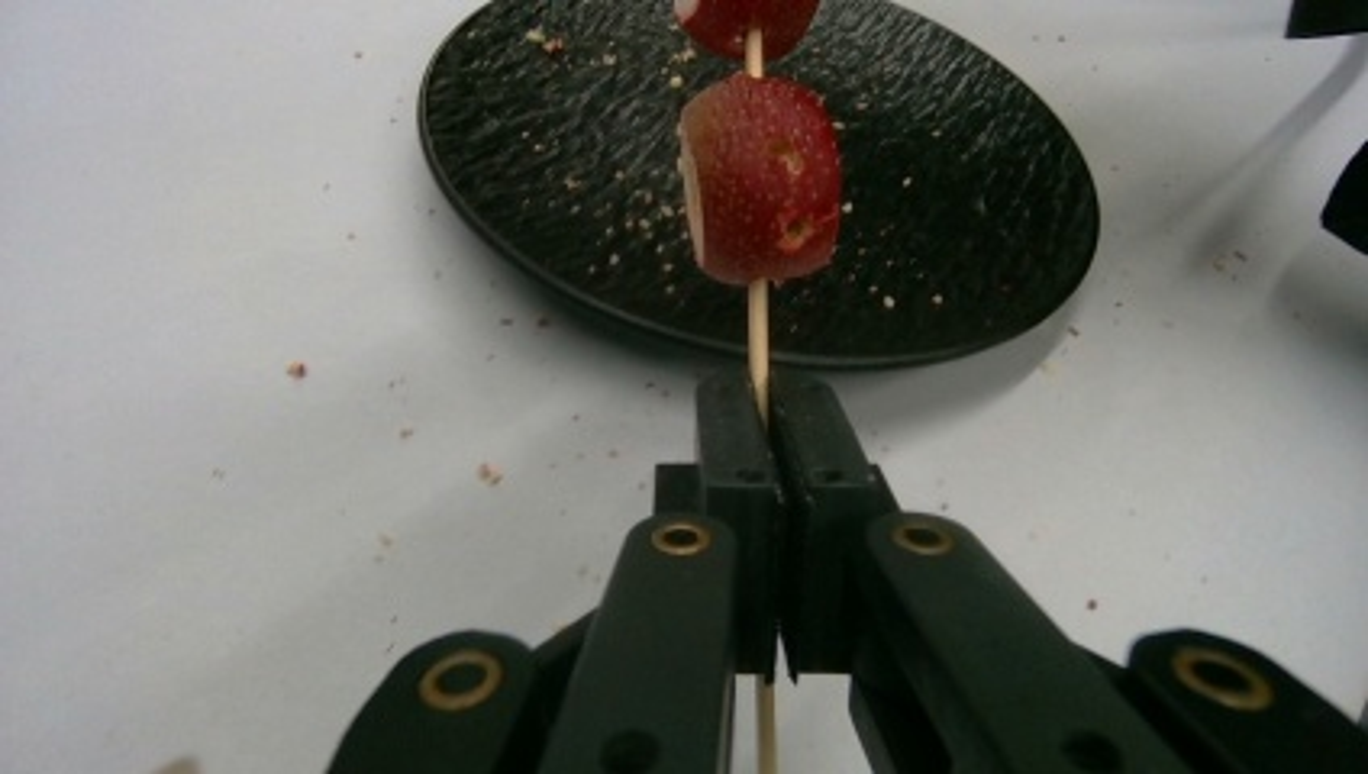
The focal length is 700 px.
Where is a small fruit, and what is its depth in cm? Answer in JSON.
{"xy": [756, 137], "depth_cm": 9.3}
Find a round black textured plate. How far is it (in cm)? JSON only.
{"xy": [550, 117], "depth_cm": 21.9}
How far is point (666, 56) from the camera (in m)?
0.253
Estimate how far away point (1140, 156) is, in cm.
27.9
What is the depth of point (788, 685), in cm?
12.6
